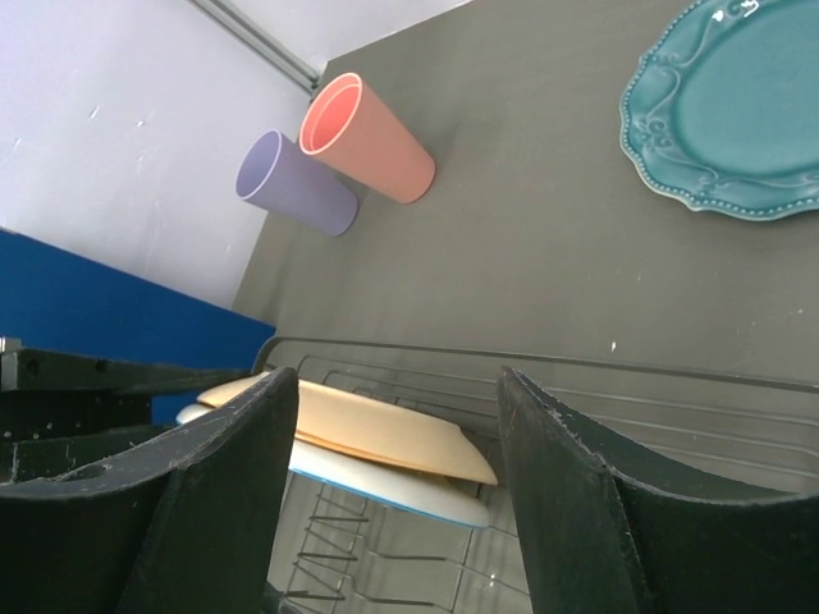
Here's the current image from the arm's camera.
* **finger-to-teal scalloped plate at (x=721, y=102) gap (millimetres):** 342
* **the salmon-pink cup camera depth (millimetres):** 451
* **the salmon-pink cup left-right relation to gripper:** left
